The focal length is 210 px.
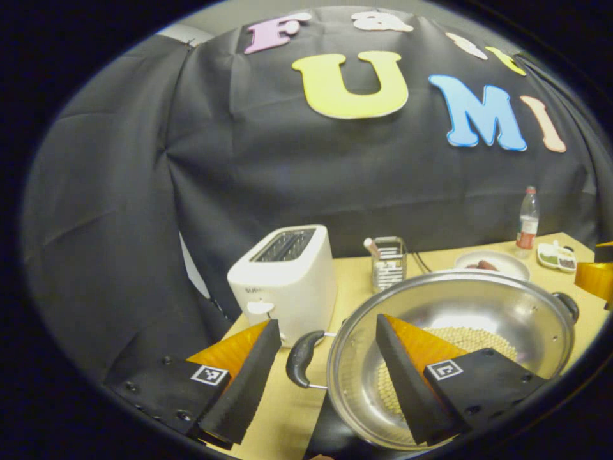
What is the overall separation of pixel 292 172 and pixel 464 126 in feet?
1.871

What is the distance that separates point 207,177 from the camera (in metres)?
0.594

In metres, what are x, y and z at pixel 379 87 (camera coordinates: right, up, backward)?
(0.205, 0.483, -0.433)

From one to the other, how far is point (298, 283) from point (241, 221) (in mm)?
449

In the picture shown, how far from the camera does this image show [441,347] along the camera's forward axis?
0.075 meters

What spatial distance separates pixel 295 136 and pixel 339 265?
445 millimetres

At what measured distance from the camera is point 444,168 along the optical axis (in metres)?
0.471

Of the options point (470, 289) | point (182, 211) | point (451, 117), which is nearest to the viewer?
point (470, 289)

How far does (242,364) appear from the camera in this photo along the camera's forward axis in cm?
7.8

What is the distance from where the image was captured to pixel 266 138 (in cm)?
53.0

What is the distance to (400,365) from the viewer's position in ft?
0.233

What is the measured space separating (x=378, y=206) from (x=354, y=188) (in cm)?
8.9

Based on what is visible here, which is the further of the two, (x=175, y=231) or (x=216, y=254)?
(x=216, y=254)

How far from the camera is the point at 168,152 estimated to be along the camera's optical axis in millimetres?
565

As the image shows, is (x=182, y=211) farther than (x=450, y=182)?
Yes

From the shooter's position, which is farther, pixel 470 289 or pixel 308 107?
pixel 308 107

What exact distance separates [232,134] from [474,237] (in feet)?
2.868

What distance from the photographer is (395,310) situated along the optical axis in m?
0.209

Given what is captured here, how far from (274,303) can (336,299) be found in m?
0.222

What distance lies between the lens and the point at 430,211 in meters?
0.527

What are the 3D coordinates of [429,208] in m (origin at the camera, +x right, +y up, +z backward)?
(0.363, 0.075, -0.525)

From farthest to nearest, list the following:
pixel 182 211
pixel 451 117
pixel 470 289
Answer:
pixel 182 211, pixel 451 117, pixel 470 289

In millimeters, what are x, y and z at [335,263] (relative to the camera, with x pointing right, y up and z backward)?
(88, -116, -611)
